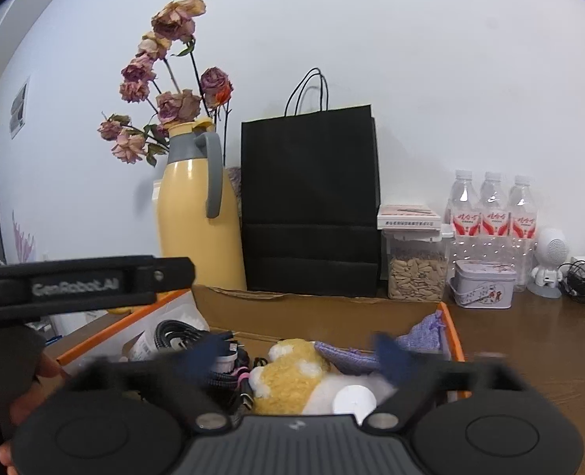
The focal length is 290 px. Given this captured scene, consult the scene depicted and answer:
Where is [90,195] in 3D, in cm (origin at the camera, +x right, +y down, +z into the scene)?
(-74.8, -17.5, 89.0)

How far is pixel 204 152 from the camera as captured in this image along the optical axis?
0.429 m

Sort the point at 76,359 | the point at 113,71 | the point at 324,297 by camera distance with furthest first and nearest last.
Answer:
the point at 113,71 → the point at 324,297 → the point at 76,359

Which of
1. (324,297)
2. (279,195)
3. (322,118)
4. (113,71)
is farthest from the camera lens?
(113,71)

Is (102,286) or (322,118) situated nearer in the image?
(102,286)

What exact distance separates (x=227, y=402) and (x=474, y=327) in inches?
13.59

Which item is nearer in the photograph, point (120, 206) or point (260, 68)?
point (260, 68)

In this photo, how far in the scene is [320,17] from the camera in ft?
1.707

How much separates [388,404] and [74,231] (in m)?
1.311

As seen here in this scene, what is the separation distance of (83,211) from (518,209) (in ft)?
4.357

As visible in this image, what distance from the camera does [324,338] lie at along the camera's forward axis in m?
0.333

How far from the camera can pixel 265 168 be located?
52.4 cm

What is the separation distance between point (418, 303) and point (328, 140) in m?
0.305

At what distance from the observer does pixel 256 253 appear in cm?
55.2

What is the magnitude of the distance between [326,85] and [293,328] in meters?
0.482

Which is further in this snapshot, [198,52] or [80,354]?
[198,52]

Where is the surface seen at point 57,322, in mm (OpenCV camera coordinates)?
(-1382, 452, 1239)

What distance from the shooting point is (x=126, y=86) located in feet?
1.591

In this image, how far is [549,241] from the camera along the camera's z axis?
0.391 meters

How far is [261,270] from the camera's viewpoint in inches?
21.78

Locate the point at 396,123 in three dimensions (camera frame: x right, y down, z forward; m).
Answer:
(0.202, -0.230, 0.522)

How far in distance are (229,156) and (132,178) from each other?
36.3 cm

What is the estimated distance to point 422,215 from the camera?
400 mm
